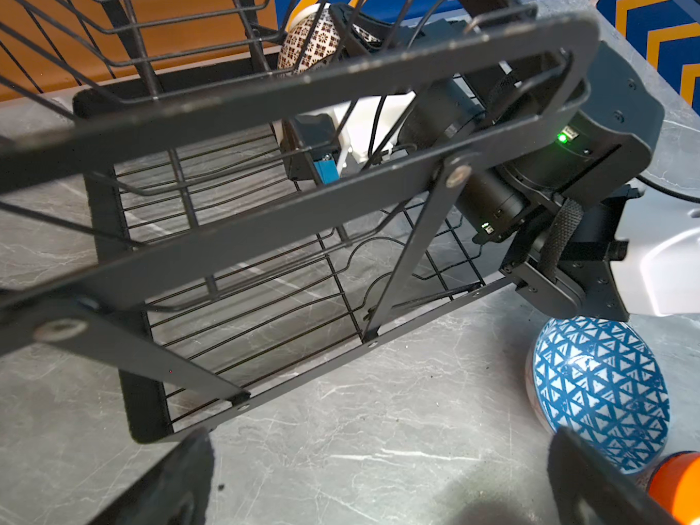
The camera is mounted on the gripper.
[request] Looking at this photo, what's the depth of the point at 653,217 (cm)? Round it. Return JSON.
[reply] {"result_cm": 18}
[request] Is the point at 517,219 located more distant from the camera compared to the point at 520,132? Return JSON.
[reply] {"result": true}
[request] Is it more than 70 centimeters from the camera to the point at 489,369? Return JSON.
[reply] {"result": false}
[request] Can you tell how far the point at 536,31 is from the camera (cm)? Round it. Return JSON.
[reply] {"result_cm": 7}
[request] What's the length of the vector from the point at 520,132 to the point at 570,243 (cm)? Round it. Return JSON.
[reply] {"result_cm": 15}
[request] How far is the point at 517,219 to the point at 221,515 (cm)? Round it. Return JSON.
[reply] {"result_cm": 29}
[request] What's the straight distance from the point at 489,369 over to the point at 536,31 (cm)? Round it. Return JSON.
[reply] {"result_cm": 30}
[request] Would the point at 221,515 be more than 40 centimeters from the camera in this shot? Return JSON.
[reply] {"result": false}
